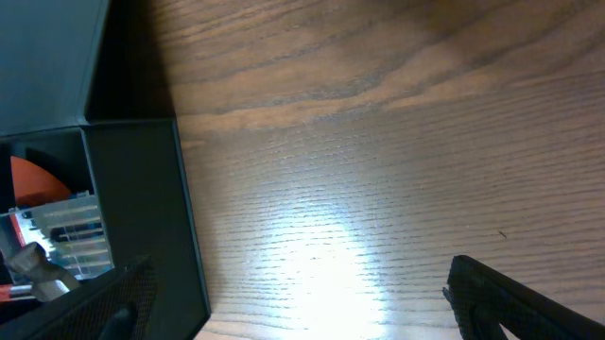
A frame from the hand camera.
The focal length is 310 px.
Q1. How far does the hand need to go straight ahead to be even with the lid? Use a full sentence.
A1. Along the tool axis, the lid sits beyond the tool tip by 15.2cm.

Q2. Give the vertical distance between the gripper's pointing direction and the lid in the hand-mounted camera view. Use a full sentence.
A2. The TCP, moving up or down in the tool frame to center on the lid, needs to go 7.1cm up.

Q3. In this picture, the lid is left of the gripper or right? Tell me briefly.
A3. Measured against the claw, the lid lies left.

